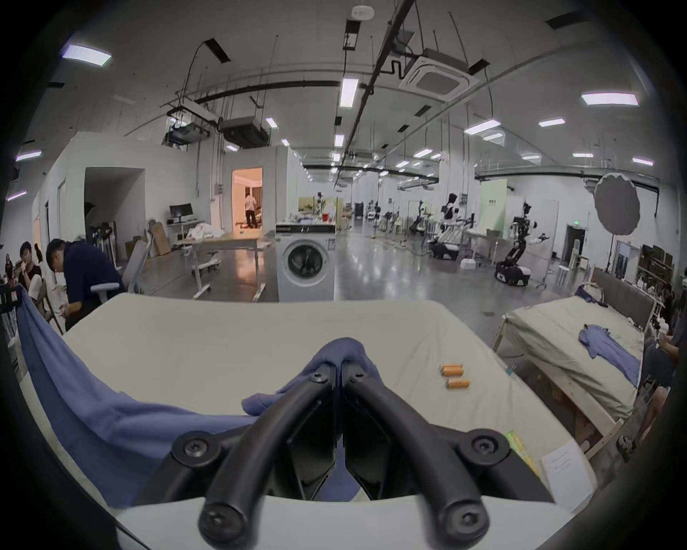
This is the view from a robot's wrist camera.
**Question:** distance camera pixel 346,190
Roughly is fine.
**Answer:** 745 centimetres

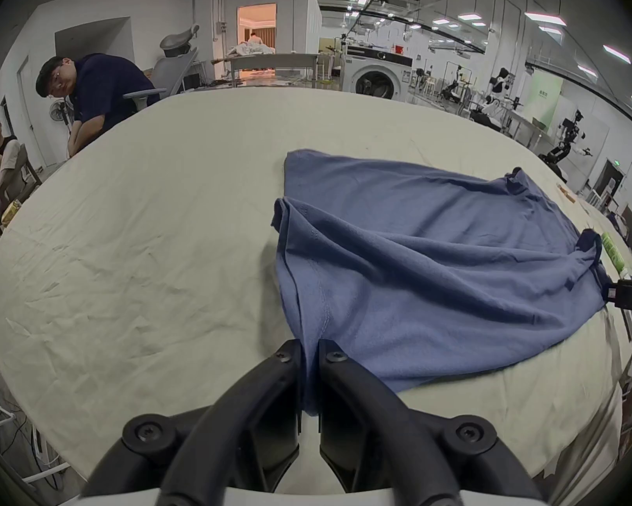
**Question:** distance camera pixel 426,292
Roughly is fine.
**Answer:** 15 centimetres

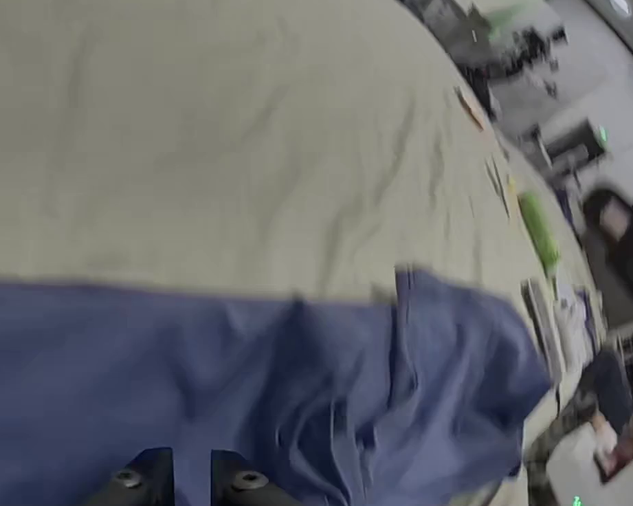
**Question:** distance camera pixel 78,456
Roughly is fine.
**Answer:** 10 centimetres

